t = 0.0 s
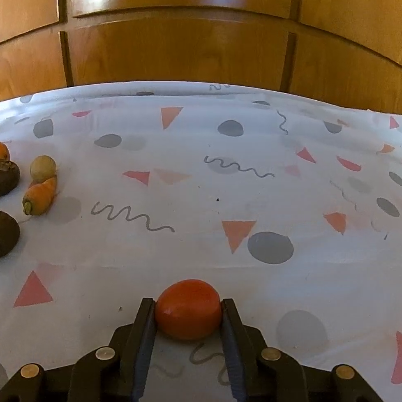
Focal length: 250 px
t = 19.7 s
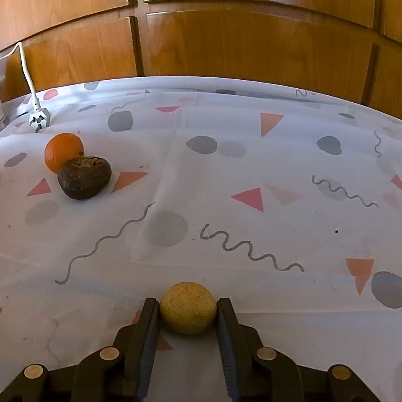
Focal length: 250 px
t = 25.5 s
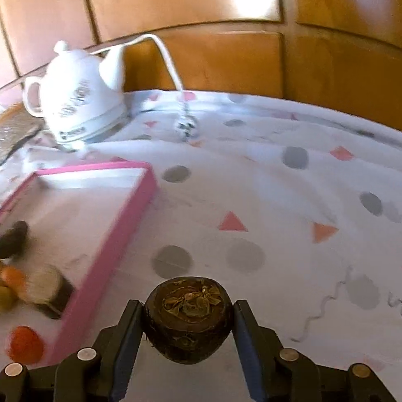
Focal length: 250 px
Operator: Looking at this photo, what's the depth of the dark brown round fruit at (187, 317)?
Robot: around 10.6 cm
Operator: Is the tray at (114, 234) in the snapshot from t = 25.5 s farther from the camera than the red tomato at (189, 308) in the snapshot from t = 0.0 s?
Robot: yes
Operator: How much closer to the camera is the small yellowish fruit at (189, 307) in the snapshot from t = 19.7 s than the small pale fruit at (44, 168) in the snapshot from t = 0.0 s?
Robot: 8.7 cm
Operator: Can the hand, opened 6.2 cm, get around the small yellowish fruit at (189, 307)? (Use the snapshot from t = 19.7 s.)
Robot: yes
